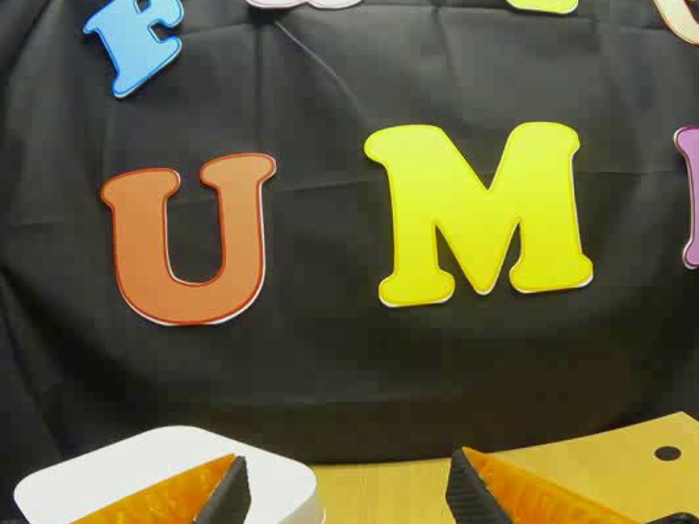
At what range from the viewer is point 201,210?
2.016ft

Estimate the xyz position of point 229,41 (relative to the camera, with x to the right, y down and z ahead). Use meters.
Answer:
(-0.214, -0.451, 0.636)

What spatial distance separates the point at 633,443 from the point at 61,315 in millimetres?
1045

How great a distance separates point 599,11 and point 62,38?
45.93 inches

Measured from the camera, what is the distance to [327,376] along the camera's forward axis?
0.60 meters

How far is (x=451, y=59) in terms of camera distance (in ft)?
2.03

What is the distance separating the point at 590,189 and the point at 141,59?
0.84 meters

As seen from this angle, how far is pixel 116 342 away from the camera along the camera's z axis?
1.963ft

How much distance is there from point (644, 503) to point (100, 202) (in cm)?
101.8

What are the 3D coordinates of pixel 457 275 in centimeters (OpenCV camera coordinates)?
(15.8, 2.1, 59.6)

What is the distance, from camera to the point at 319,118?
61.9cm

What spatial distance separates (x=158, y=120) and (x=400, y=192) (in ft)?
1.41

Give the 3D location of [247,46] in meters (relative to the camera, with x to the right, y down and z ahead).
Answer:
(-0.178, -0.432, 0.635)

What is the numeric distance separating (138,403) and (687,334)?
3.255ft

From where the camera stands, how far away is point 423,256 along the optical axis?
0.60 meters

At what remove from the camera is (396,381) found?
596 mm

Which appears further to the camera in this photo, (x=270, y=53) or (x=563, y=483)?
(x=270, y=53)

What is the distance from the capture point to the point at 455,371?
0.59m

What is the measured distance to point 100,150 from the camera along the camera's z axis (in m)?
0.62
